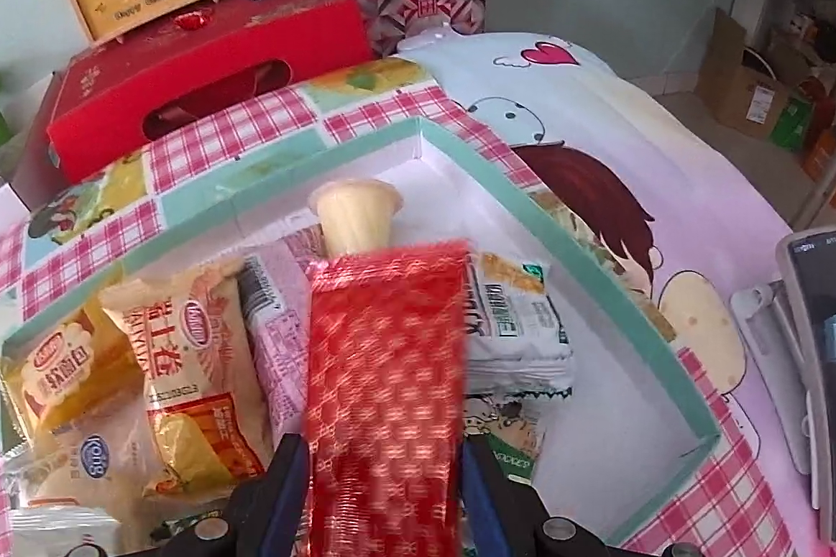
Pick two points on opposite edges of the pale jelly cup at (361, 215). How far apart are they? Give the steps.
Real size: about 3.9 cm
Edge pixels: (319, 222), (400, 210)
Size in pixels = sqrt((400 - 319)^2 + (222 - 210)^2) = 82 px
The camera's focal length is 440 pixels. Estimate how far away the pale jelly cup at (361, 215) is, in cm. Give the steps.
Distance = focal length * real size / size in pixels = 440 * 3.9 / 82 = 20.9 cm
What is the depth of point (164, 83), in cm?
33.3
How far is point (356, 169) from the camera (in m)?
0.248
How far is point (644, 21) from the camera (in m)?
0.781
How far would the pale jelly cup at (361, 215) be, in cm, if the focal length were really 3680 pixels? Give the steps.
Distance = focal length * real size / size in pixels = 3680 * 3.9 / 82 = 175.0 cm
